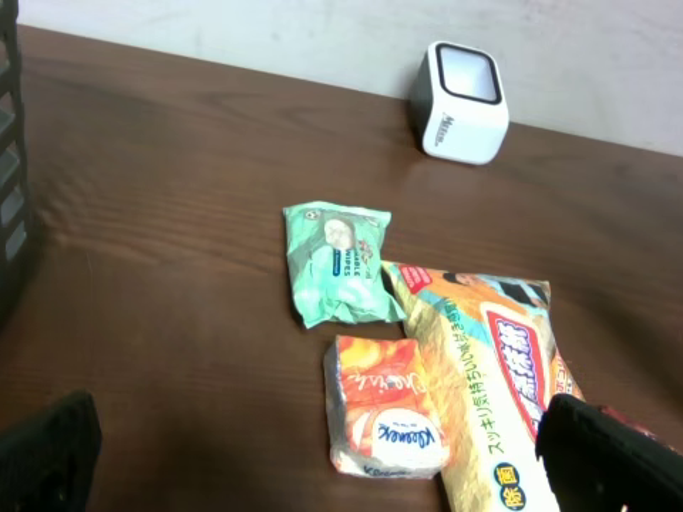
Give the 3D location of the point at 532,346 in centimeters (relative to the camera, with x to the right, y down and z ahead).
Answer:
(10.7, 5.1, 26.5)

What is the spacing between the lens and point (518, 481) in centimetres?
20.0

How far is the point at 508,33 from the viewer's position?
0.559m

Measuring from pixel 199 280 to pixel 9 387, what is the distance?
11.6 centimetres

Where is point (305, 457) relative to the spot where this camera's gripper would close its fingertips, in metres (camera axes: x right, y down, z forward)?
(-0.012, 0.067, 0.136)

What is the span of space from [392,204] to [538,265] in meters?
0.139

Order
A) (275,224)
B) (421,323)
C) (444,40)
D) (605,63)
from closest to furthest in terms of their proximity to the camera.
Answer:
(421,323), (275,224), (444,40), (605,63)

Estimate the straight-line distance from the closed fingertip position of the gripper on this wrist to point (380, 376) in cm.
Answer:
15.3

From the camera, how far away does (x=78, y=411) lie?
85 mm

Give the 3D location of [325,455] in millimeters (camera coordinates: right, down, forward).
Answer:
(-9, 102, 234)

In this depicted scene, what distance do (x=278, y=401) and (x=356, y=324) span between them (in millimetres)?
78

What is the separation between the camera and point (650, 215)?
55.7cm

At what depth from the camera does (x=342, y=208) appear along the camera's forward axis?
349mm

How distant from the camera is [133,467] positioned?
0.665 feet

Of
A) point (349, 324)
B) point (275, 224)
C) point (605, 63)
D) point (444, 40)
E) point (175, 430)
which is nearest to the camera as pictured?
point (175, 430)

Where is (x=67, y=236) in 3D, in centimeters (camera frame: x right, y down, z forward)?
(-17.6, -1.2, 28.6)

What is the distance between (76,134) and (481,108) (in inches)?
14.87

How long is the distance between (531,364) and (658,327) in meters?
0.215

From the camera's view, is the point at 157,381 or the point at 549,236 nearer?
the point at 157,381

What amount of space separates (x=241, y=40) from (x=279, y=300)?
36.5cm

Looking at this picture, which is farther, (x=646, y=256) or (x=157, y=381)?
(x=646, y=256)

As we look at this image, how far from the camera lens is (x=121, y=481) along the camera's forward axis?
19.7 cm

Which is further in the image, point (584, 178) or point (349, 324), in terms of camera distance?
point (584, 178)

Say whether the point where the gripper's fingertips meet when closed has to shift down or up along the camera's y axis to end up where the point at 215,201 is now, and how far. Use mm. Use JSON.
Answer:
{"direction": "up", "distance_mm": 76}

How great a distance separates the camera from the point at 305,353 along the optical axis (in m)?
0.275

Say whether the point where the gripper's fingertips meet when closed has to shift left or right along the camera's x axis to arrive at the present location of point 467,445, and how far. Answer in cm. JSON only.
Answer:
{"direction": "right", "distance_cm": 6.4}

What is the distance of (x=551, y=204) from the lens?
0.506 meters
